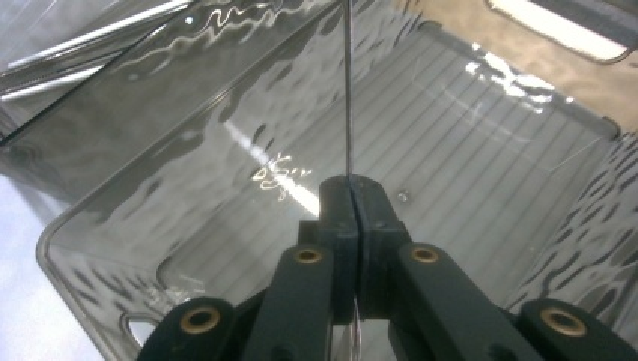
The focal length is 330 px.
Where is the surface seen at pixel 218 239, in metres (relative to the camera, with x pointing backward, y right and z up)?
(-0.184, -0.056, -0.033)

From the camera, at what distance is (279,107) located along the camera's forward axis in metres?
0.172

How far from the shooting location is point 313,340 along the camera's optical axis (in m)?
0.047

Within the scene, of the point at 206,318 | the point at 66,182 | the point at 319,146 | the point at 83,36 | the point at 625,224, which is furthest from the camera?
the point at 83,36

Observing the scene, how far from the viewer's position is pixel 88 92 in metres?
0.139

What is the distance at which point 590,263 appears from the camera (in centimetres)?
12.5

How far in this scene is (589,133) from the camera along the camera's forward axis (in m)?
0.202

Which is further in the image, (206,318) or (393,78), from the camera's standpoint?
(393,78)

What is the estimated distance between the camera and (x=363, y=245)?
0.076 m

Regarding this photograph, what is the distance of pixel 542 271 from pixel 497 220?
34 mm

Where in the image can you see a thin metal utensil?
(348, 113)

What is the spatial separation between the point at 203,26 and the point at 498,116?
0.183 meters

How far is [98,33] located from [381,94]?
0.221 metres

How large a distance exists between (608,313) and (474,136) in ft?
0.421

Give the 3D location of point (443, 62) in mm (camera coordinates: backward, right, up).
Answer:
(-227, 87, 83)

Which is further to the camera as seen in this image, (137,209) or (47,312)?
(47,312)

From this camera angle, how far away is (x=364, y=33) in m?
0.193

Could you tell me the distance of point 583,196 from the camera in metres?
0.183
